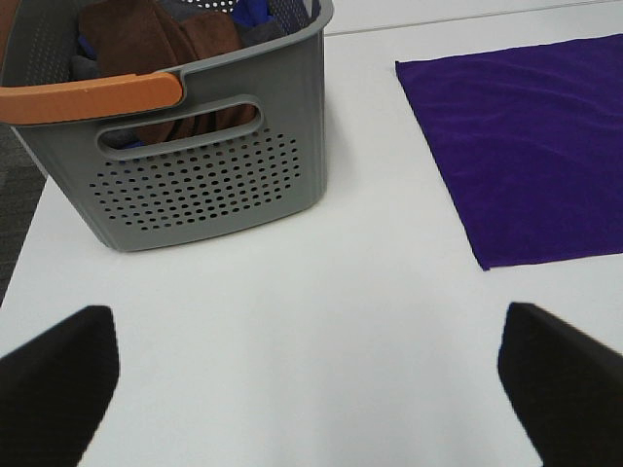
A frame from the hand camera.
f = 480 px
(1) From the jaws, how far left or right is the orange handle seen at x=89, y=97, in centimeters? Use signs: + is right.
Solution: -13.8
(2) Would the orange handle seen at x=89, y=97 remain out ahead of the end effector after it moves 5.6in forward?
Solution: Yes
